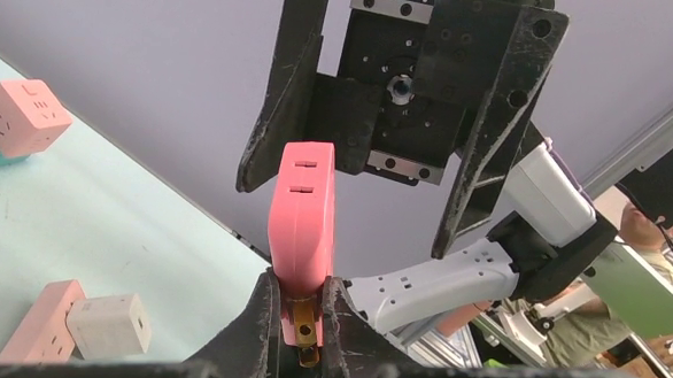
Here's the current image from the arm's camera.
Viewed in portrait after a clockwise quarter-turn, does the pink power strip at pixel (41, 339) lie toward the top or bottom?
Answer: Top.
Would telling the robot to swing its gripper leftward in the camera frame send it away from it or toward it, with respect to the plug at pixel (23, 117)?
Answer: Toward it.
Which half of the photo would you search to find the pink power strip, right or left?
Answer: Left.
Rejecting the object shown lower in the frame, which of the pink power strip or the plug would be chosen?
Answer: The plug.
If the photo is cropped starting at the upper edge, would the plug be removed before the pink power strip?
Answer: Yes.
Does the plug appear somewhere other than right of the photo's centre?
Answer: Yes.
